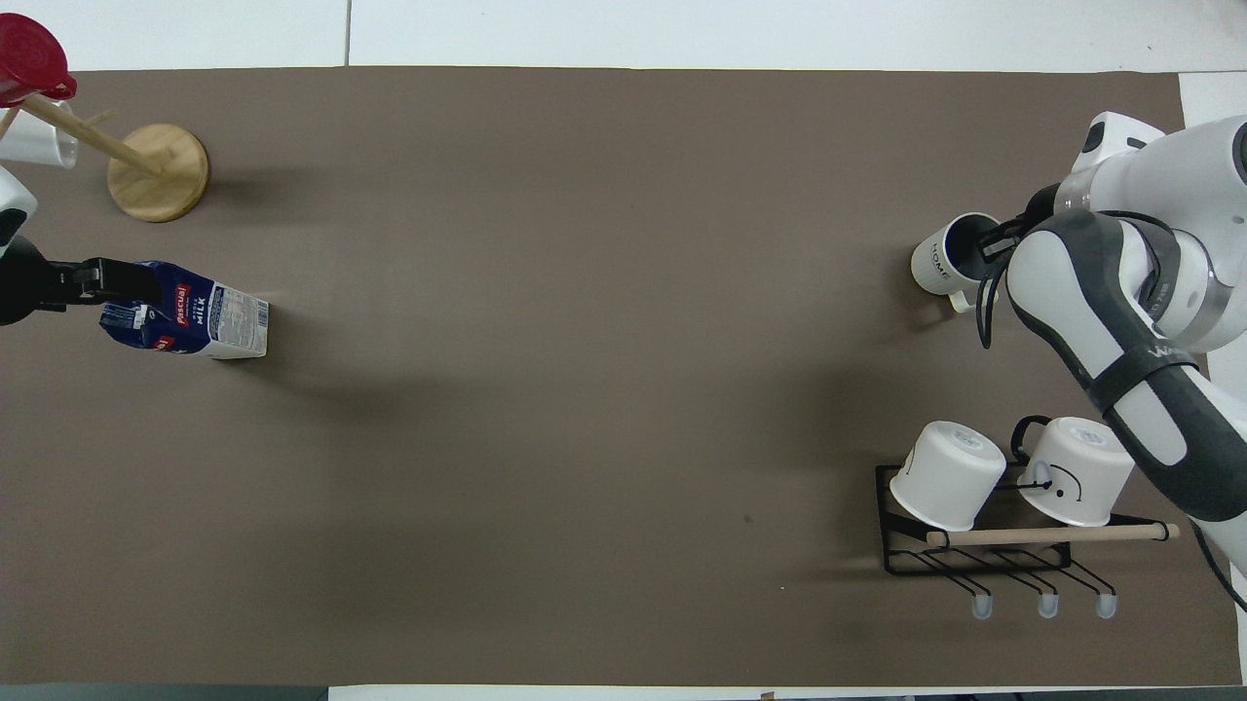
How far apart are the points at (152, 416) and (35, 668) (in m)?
0.325
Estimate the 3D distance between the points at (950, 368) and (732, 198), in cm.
35.4
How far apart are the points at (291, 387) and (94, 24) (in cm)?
59.0
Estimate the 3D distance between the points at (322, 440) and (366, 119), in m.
0.426
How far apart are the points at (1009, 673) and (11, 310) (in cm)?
106.8
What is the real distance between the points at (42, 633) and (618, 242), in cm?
85.4
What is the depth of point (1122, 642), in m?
0.815
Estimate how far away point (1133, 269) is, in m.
0.484
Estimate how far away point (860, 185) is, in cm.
88.0
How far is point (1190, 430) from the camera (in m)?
0.410
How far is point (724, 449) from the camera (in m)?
0.843
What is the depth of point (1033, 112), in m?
0.889
